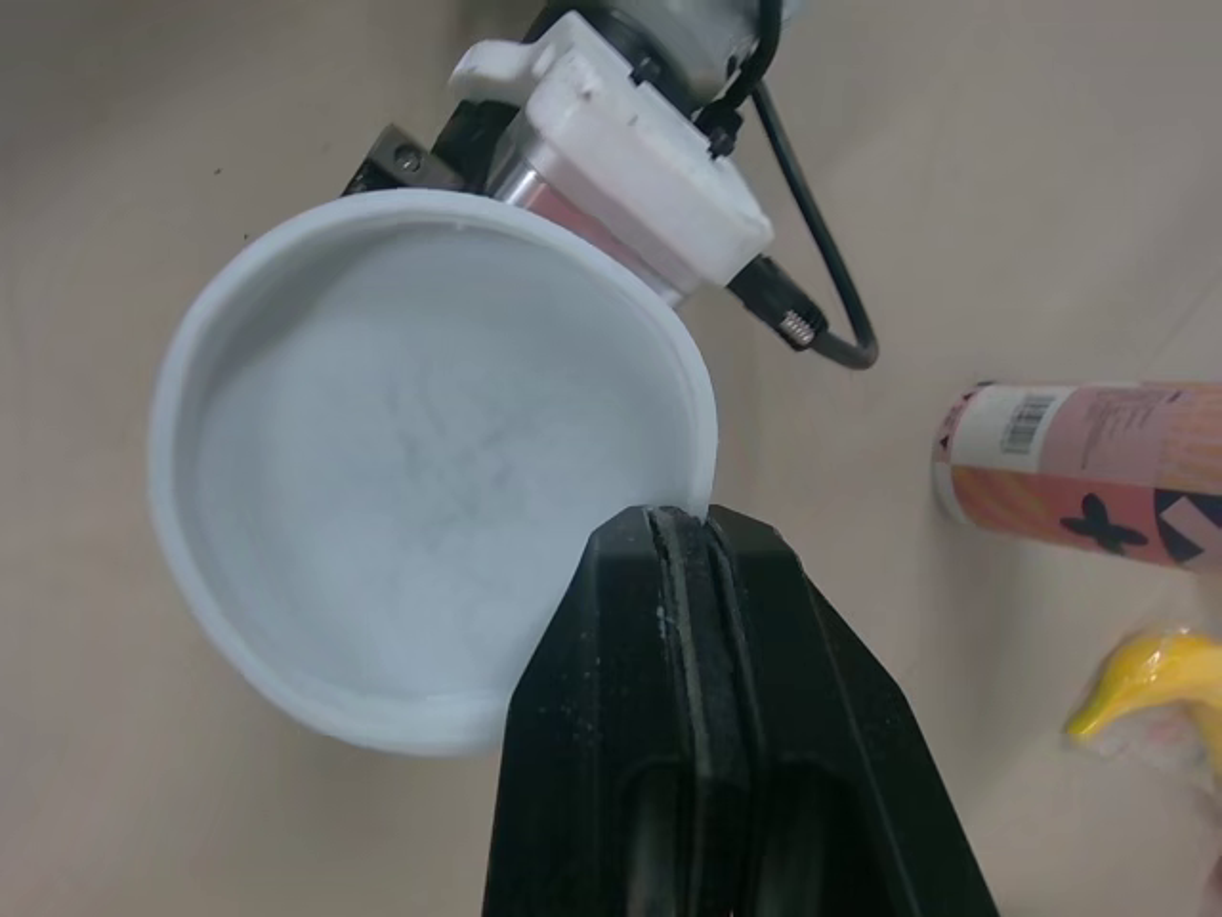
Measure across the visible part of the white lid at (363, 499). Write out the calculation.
Real size ≈ 6.6 cm
Edges: (224, 653), (593, 247)
Apparent size = sqrt((593 - 224)^2 + (653 - 247)^2) = 549 px
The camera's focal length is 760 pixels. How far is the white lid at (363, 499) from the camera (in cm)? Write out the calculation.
Depth = focal length * real size / apparent size = 760 * 6.6 / 549 = 9.1 cm
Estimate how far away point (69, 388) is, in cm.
18.9
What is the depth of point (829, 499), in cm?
29.8
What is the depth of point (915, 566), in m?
0.322
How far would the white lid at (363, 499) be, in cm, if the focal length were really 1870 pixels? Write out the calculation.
Depth = focal length * real size / apparent size = 1870 * 6.6 / 549 = 22.5 cm
